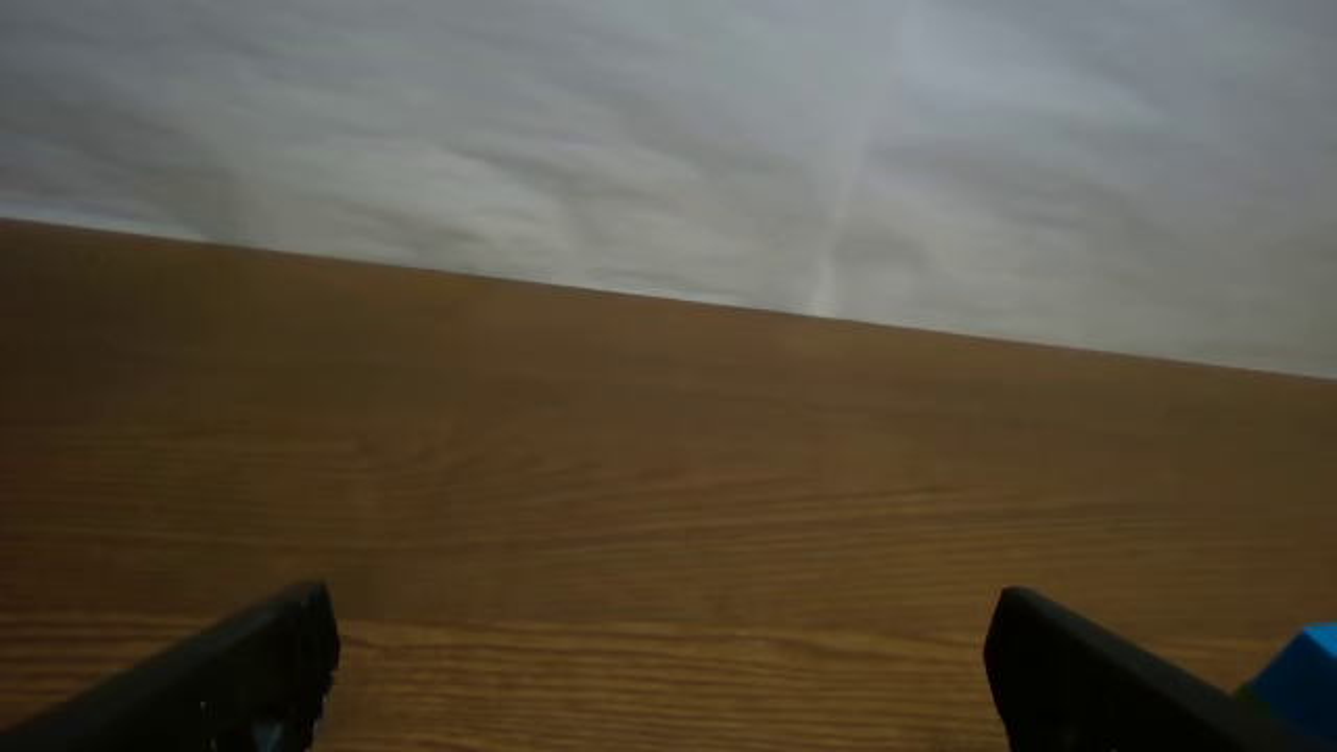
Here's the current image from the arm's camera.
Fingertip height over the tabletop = 17.4 cm.
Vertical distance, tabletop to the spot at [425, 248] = 2.0 cm.
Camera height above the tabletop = 25.2 cm.
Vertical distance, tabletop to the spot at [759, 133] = 16.2 cm.
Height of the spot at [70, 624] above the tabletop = 0.0 cm.
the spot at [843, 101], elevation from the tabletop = 19.8 cm.
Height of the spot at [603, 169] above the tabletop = 11.1 cm.
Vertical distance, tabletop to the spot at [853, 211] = 10.8 cm.
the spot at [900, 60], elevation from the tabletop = 23.8 cm.
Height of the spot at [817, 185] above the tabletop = 12.6 cm.
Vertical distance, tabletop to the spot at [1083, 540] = 0.0 cm.
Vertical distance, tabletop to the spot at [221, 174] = 6.3 cm.
